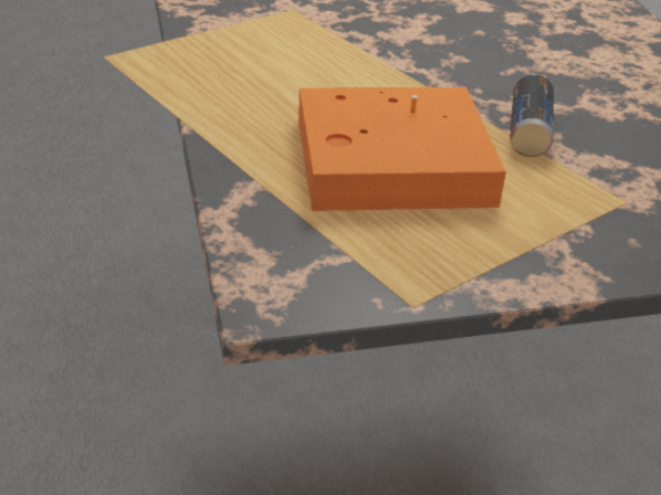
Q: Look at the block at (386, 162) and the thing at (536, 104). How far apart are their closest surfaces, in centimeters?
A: 3.9
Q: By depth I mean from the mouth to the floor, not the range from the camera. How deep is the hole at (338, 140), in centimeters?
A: 0.6
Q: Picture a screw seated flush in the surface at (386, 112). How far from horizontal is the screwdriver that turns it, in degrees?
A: 90
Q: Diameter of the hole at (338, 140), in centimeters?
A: 3.1
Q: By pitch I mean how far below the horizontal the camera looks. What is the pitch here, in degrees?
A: 37
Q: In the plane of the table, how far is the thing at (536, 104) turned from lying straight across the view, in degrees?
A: 79
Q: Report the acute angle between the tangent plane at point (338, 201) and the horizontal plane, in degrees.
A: 90
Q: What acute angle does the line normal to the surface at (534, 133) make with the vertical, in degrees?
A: 90
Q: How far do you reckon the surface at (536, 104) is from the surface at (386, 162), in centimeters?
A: 24.3
